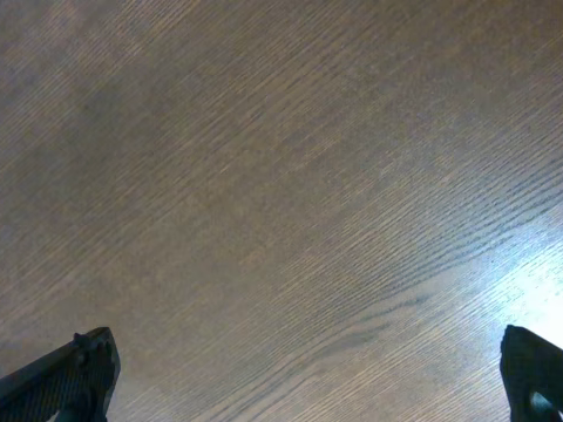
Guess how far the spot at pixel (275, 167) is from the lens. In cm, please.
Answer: 28.2 centimetres
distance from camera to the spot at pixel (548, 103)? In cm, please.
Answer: 25.5 centimetres
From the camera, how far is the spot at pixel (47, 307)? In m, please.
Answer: 0.315 metres
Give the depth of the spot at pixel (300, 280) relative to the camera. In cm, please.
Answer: 28.8 centimetres
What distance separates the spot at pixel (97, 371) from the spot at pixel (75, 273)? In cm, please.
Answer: 25.1 centimetres
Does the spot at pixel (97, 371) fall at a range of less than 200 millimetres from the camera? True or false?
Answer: true
